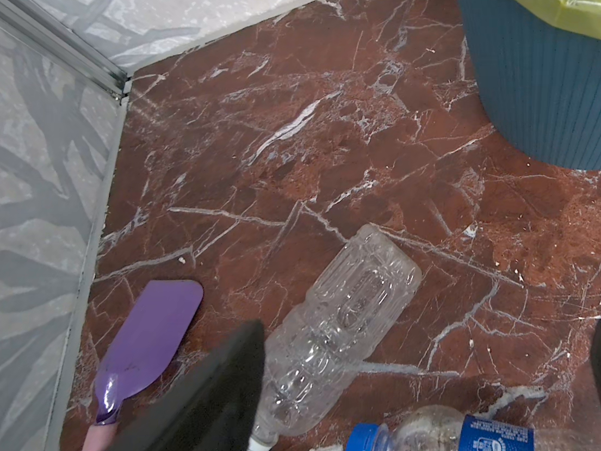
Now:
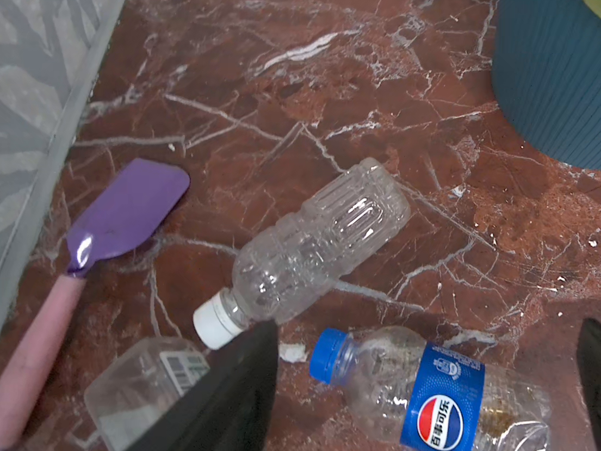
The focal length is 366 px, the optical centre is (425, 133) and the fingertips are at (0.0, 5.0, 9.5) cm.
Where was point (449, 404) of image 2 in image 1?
out of view
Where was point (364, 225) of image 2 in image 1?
[370, 302]
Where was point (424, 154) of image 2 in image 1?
[427, 200]
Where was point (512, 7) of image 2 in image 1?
[474, 29]
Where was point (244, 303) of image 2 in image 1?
[264, 419]
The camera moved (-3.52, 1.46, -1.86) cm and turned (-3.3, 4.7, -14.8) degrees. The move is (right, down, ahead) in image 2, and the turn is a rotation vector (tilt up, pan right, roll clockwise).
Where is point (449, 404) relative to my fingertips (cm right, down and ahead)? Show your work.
Match in image 1: out of view, so can't triangulate
Depth ≈ 21.7 cm
Right of the camera ≈ 1.4 cm
Down from the camera ≈ 15.1 cm
Offset = (right, down, depth) - fingertips = (1.4, 15.1, 21.7) - (0.0, 5.0, 9.5) = (1.4, 10.1, 12.2) cm
Between the fingers? no
